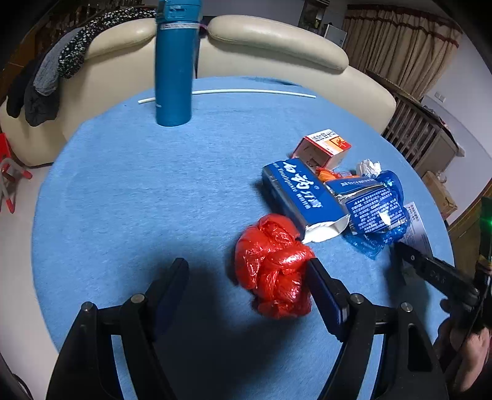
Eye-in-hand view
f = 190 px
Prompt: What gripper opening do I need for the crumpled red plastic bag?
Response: My estimate is 51mm.

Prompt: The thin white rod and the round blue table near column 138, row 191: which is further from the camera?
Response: The thin white rod, it's more distant.

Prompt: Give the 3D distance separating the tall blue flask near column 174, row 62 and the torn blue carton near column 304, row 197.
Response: ~244mm

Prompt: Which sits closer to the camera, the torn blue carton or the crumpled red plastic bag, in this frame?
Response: Pretty sure it's the crumpled red plastic bag.

